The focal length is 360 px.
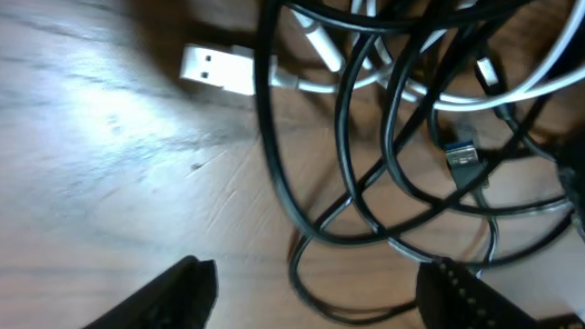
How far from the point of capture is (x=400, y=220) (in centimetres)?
18.7

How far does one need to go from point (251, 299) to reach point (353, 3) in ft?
0.50

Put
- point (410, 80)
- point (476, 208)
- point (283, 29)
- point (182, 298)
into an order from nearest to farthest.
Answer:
point (182, 298) < point (283, 29) < point (410, 80) < point (476, 208)

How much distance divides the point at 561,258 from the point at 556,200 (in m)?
0.09

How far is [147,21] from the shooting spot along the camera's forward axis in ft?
0.33

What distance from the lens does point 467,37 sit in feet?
0.39

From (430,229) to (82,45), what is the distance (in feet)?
0.59

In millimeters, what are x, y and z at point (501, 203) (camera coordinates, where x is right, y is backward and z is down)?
(122, -203, 23)

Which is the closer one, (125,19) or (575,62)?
(125,19)

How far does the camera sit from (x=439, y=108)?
13.7 cm

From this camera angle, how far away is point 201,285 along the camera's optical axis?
0.326 ft

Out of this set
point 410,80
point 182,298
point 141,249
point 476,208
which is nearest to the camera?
point 182,298

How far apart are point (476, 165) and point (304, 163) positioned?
0.08 m

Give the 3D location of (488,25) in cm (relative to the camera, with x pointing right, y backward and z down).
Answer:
(6.7, -11.7, -4.8)

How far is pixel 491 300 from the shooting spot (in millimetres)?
68

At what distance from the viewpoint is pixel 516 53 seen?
138 millimetres

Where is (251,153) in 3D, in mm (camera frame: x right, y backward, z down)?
(-15, -136, -4)

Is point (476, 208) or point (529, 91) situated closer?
point (529, 91)

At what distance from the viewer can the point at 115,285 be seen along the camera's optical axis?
160 mm

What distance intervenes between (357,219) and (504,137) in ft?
0.27

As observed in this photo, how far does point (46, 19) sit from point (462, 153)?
0.15 meters

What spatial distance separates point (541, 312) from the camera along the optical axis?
1.123ft
